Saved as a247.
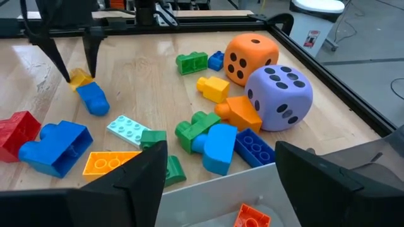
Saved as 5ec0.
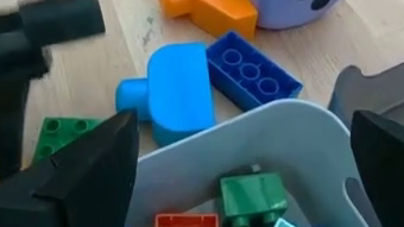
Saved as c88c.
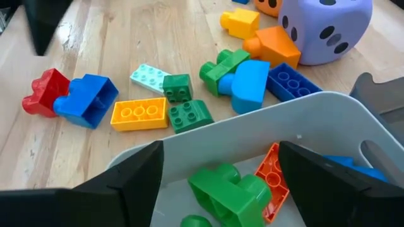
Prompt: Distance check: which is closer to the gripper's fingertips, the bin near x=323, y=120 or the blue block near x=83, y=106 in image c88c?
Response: The bin.

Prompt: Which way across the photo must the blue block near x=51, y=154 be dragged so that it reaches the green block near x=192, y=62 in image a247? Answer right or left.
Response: Right.

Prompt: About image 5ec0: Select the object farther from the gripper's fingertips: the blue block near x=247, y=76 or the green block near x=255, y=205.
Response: The blue block.

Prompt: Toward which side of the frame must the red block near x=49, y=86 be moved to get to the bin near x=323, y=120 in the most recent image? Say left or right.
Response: Right.

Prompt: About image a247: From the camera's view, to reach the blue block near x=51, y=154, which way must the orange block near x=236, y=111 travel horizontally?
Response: Left.

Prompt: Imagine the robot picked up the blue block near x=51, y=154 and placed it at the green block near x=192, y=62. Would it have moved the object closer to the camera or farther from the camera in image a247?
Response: Farther.

